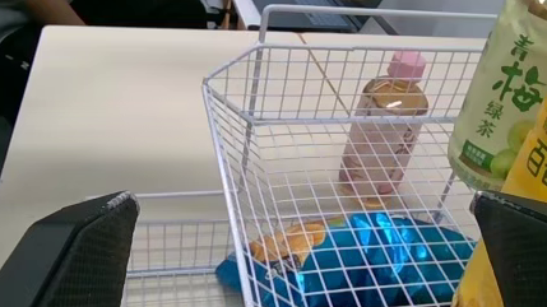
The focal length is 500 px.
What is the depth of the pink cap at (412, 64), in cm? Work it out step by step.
Actual span: about 3.1 cm
Opposite edges: (391, 63), (425, 66)
Apparent span = sqrt((425 - 391)^2 + (66 - 63)^2) = 34 px
Distance from the camera = focal length * actual span / apparent span = 500 * 3.1 / 34 = 45.6 cm
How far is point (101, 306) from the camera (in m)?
0.081
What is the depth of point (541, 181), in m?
0.159
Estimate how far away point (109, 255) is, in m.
0.086
